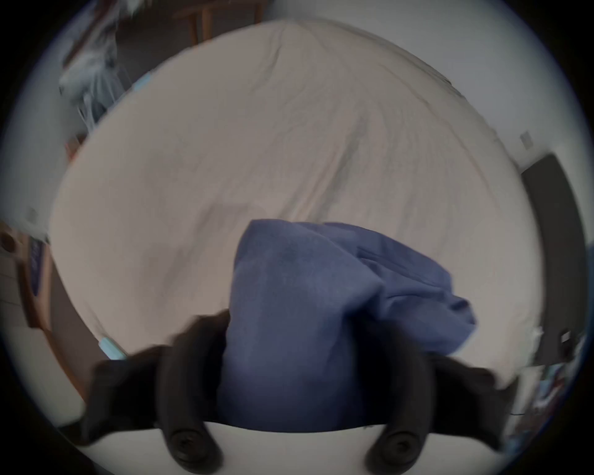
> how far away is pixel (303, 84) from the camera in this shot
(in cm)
Maybe 22.6 cm.
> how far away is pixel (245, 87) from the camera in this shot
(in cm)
Maybe 21.1 cm.
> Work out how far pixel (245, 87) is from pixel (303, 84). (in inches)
I get 3.8 in.
